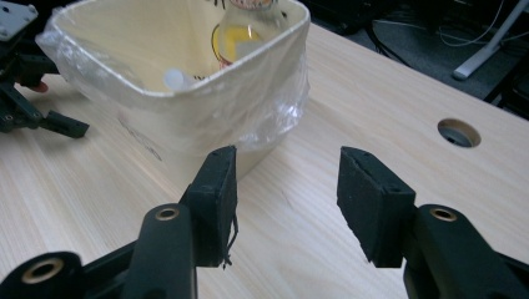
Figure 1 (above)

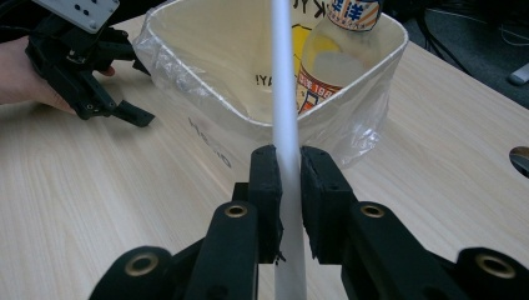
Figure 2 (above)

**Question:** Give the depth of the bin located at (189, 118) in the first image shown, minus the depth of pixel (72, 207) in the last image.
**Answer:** -10.3 cm

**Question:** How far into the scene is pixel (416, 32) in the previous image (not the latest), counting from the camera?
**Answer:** 173.4 cm

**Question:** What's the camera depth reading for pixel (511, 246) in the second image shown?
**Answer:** 25.9 cm

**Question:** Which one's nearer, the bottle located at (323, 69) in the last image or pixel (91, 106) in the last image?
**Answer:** the bottle located at (323, 69) in the last image

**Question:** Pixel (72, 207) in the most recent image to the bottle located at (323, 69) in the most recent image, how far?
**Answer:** 27.4 cm

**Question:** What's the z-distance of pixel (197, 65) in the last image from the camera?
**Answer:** 26.0 cm

